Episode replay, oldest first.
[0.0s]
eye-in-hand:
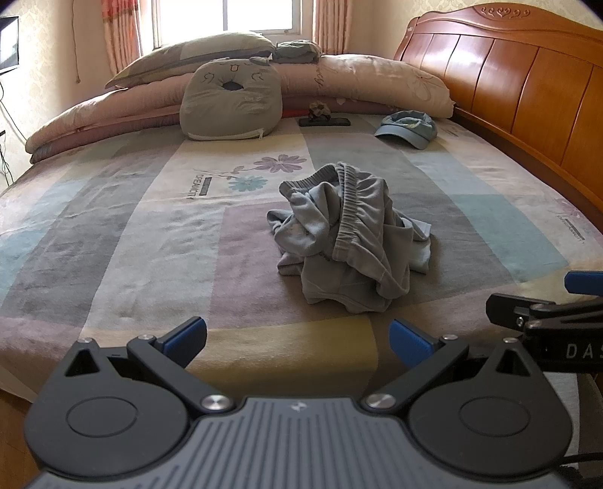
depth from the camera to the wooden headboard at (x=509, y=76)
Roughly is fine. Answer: I'd estimate 0.66 metres.
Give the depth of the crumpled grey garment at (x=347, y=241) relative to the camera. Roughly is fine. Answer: About 0.26 metres from the camera.
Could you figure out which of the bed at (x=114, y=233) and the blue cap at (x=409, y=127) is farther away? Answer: The blue cap, it's more distant.
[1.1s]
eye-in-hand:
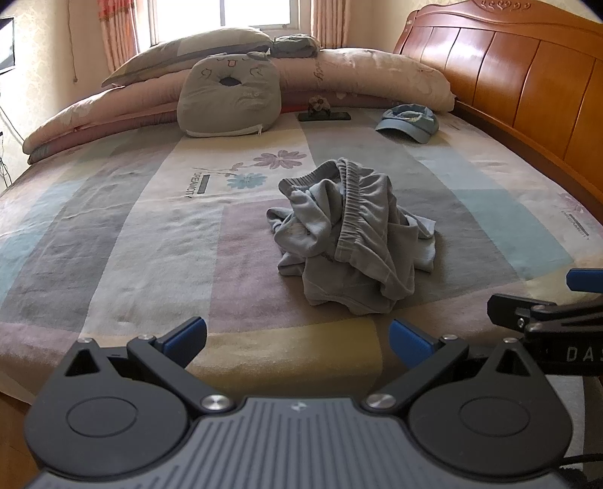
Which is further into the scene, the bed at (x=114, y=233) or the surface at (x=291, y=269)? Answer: The bed at (x=114, y=233), it's more distant.
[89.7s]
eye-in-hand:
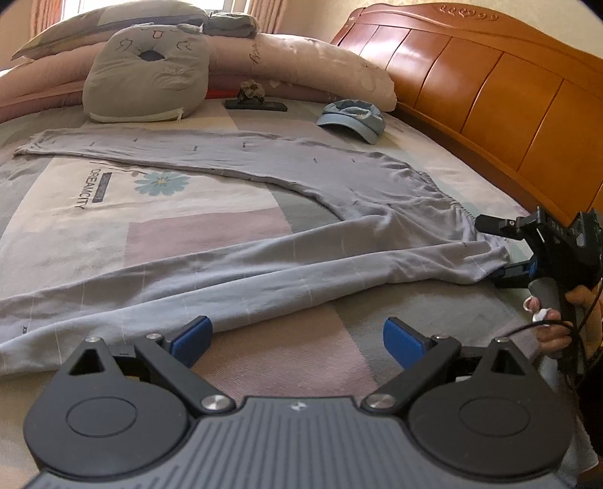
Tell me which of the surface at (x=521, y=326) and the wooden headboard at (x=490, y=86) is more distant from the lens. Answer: the wooden headboard at (x=490, y=86)
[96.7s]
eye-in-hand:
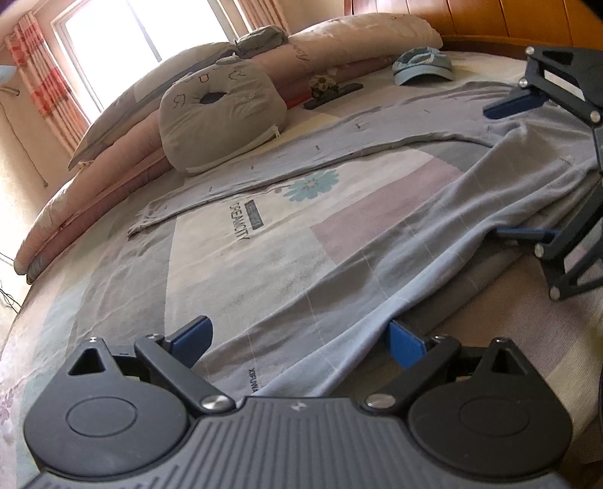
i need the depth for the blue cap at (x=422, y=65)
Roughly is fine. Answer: Maybe 0.51 metres.
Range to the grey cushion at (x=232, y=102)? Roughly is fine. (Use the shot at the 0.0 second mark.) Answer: Its depth is about 0.69 metres.
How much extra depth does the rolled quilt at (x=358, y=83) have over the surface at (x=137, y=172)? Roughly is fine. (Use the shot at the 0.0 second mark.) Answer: Close to 0.28 metres.
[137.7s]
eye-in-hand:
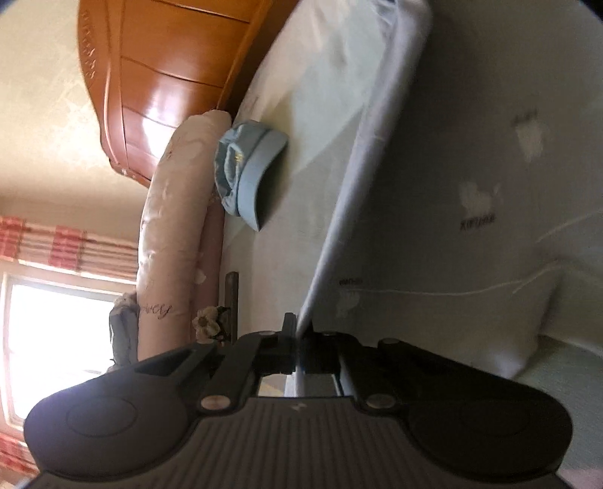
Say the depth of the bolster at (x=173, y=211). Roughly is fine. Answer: 0.61 metres or so.
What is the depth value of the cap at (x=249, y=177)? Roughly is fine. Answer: 0.37 metres, roughly.
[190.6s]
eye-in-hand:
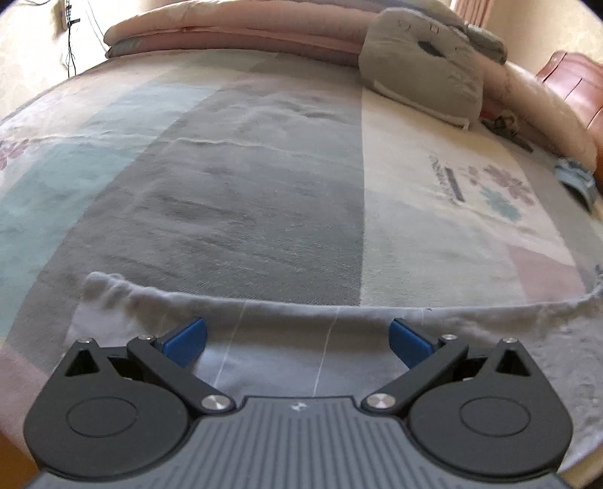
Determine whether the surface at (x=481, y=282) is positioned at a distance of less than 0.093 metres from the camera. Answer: Nope.
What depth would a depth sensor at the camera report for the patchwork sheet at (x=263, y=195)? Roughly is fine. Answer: The patchwork sheet at (x=263, y=195) sits about 0.23 metres away.
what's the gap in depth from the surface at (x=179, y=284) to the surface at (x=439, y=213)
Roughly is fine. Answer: Close to 0.09 metres.
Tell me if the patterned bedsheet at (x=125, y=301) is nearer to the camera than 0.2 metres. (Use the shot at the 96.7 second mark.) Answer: Nope.
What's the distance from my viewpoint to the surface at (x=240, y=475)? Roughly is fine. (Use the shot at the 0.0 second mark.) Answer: I'd say 0.04 metres.
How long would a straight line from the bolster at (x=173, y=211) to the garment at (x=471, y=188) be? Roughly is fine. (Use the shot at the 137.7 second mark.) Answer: I get 0.63 metres.
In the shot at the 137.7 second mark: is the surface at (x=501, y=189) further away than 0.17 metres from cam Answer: Nope.
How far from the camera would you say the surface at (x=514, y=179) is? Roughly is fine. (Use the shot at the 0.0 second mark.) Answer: I'd say 0.57 metres.
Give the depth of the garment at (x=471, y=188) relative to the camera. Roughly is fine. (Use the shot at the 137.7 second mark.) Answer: About 0.11 metres.
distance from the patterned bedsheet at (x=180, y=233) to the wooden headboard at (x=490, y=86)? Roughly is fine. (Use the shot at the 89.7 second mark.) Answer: Just about 1.01 metres.
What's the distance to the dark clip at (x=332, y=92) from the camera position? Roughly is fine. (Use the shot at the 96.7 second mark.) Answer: The depth is 0.65 metres.
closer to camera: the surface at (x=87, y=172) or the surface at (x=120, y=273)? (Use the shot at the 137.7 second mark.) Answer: The surface at (x=87, y=172) is closer.
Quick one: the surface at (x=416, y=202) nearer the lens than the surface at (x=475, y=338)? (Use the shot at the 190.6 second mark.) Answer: Nope.
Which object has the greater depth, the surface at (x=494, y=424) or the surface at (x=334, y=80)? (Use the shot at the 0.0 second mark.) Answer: My answer is the surface at (x=334, y=80).
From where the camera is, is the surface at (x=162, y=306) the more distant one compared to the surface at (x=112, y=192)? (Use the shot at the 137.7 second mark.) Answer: Nope.
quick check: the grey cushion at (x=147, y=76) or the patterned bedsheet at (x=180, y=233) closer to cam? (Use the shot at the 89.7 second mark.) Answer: Pretty sure it's the patterned bedsheet.
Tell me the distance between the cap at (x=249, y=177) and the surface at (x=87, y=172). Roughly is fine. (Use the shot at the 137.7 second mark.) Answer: About 1.73 metres, straight-line.
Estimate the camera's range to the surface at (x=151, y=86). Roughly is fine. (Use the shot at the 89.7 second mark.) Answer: I'd estimate 0.45 metres.
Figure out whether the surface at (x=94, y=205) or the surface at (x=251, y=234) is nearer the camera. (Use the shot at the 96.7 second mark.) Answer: Closer: the surface at (x=251, y=234)
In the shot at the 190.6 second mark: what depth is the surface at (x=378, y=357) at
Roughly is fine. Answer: I'd estimate 0.15 metres.
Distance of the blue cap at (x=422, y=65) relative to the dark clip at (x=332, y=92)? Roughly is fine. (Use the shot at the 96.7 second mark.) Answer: Close to 0.25 metres.
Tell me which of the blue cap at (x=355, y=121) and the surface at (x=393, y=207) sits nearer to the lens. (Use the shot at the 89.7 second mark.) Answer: The surface at (x=393, y=207) is nearer.
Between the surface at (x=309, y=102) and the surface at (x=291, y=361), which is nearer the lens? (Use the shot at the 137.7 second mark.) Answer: The surface at (x=291, y=361) is closer to the camera.
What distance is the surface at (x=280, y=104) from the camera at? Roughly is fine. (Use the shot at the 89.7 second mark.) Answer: Somewhere near 0.68 metres.
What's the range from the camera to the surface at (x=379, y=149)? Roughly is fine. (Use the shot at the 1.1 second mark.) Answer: 0.60 metres from the camera.
